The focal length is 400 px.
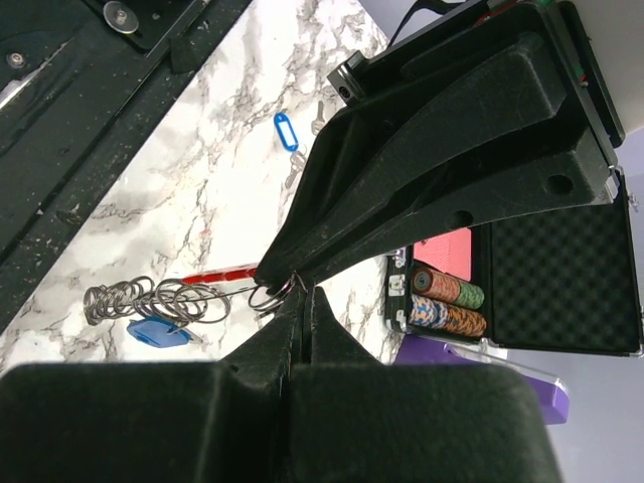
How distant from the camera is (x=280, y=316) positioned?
113 millimetres

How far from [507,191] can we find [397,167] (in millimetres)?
36

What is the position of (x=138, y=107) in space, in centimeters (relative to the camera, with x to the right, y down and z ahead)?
(-18.1, -13.3, 38.1)

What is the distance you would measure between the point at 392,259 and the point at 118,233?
33.6cm

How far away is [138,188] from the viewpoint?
1.171ft

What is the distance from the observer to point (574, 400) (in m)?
0.637

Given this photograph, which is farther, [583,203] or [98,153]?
[98,153]

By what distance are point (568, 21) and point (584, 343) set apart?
2.013 ft

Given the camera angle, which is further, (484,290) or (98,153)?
(484,290)

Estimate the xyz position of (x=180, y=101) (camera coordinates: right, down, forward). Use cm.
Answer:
(-14.6, -14.4, 39.7)

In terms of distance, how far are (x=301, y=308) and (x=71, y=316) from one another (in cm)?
27.2

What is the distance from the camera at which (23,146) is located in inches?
12.08

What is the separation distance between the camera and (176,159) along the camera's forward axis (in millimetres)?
384

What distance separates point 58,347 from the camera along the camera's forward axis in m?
0.300

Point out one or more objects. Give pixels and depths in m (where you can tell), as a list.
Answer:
- blue tag (155, 333)
- loose key (294, 162): 0.481 m

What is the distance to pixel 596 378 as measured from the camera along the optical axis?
63.2 centimetres

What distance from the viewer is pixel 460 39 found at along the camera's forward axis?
0.381 feet

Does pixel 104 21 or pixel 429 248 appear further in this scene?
pixel 429 248
